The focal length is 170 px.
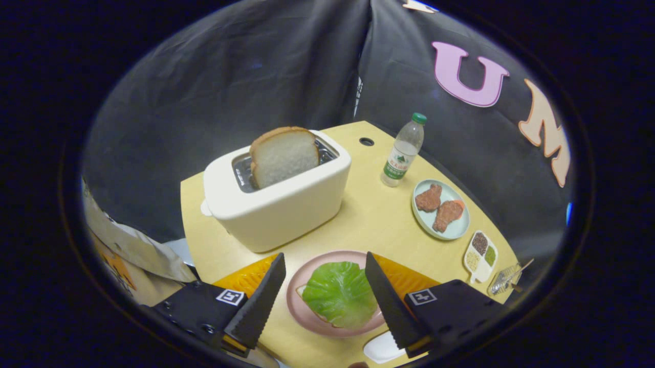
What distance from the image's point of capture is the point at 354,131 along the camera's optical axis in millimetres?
636

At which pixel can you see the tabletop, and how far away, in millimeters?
(368, 214), 381 millimeters

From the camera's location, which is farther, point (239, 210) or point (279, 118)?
point (279, 118)

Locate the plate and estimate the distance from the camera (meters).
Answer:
[298,306], 0.215 meters

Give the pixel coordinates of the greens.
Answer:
(340,292)

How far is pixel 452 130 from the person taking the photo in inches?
18.32

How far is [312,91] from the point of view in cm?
59.1

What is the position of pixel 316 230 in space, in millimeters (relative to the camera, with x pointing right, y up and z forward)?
(-33, -96, 339)

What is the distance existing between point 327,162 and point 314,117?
0.581 m

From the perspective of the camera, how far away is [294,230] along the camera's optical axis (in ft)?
0.904

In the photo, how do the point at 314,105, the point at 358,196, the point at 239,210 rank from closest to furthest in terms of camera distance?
1. the point at 239,210
2. the point at 358,196
3. the point at 314,105

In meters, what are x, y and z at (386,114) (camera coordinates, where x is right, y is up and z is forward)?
(0.244, 0.391, 0.655)

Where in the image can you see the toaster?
[279, 197]

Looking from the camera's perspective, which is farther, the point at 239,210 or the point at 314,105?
the point at 314,105

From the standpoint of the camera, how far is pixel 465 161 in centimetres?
47.9

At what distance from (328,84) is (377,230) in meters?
0.686

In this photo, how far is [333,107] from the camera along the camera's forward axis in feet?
2.339

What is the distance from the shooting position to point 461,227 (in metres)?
0.355

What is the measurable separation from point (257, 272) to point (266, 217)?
0.348 ft

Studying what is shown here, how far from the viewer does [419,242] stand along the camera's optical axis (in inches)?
13.42

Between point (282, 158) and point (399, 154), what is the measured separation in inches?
10.81
